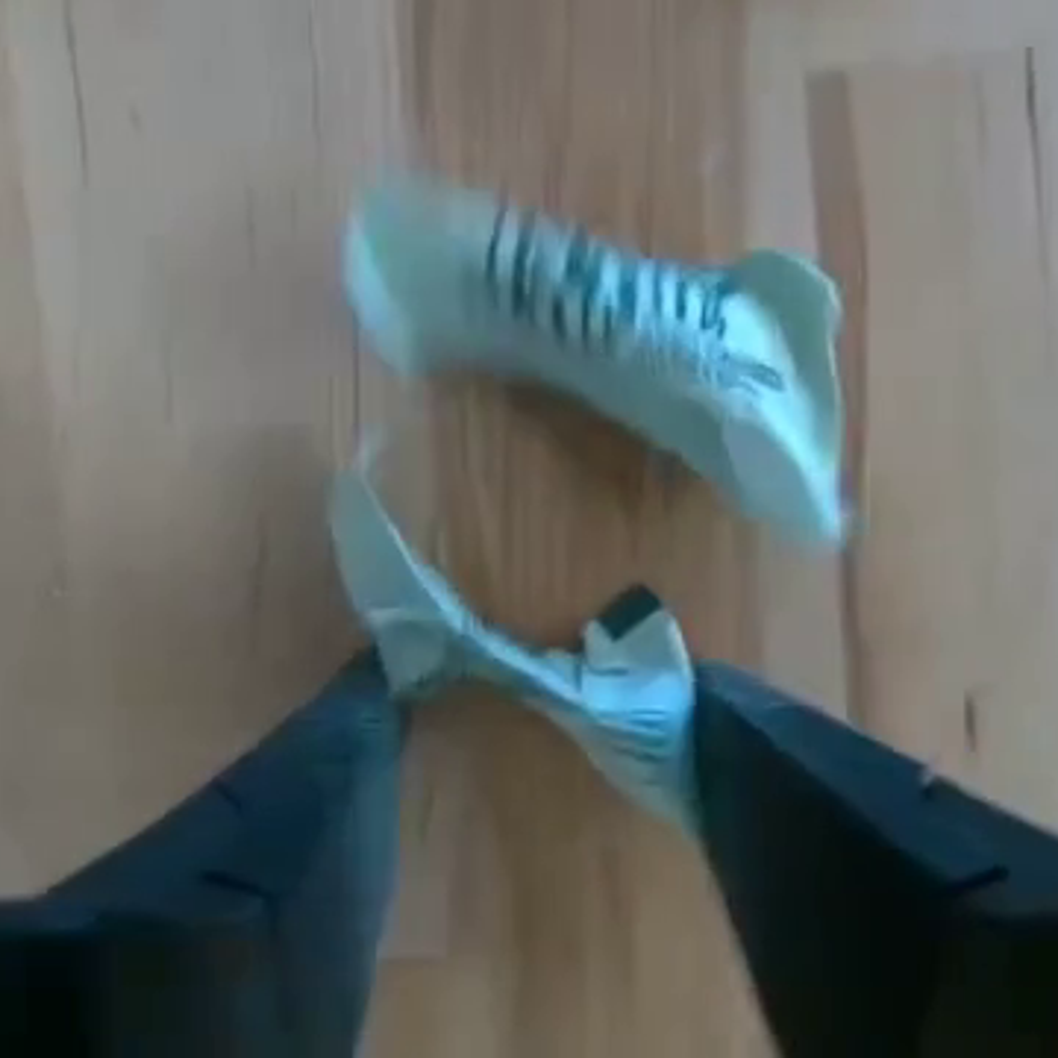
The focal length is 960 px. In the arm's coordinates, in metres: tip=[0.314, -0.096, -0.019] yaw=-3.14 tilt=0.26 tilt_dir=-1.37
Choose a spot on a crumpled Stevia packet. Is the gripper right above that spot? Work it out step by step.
Crumpled Stevia packet: pixel (518, 653)
Where the gripper would land: (560, 694)
Offset right in the picture ≈ -0.004 m
Offset up in the picture ≈ 0.009 m
Picture right, in the arm's axes = (cos(yaw), sin(yaw)) = (cos(-3.14), sin(-3.14)) = (-1.000, -0.002)
Picture up, in the arm's axes = (-sin(yaw), cos(yaw)) = (0.002, -1.000)
Move = offset right * picture right + offset up * picture up = -0.004 * (-1.000, -0.002) + 0.009 * (0.002, -1.000) = (0.004, -0.009) m
New position = tip + move = (0.314, -0.096) + (0.004, -0.009) = (0.318, -0.105) m
Length of the move = sqrt(0.004^2 + (-0.009)^2) = 0.010 m
Lined up (within 0.02 m)? 0.010 < 0.02, so yes
